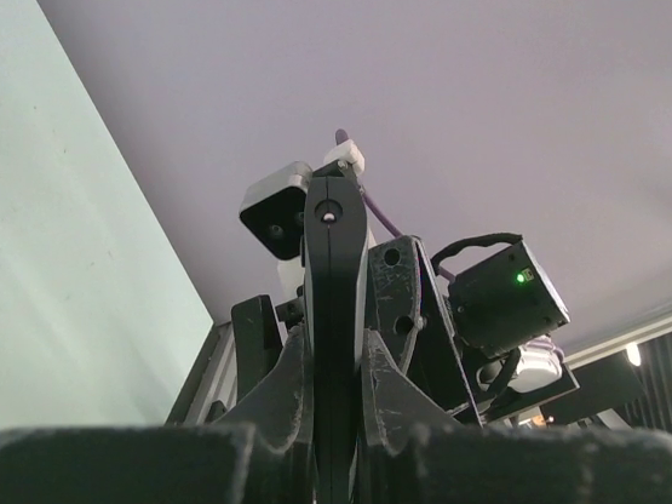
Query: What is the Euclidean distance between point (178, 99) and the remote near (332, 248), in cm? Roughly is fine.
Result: They're about 67 centimeters apart.
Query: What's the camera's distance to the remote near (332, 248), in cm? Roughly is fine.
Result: About 9 centimeters from the camera.
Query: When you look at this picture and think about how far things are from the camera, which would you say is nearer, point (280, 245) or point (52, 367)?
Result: Point (280, 245), it seems.
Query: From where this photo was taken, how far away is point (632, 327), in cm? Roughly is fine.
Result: About 83 centimeters from the camera.
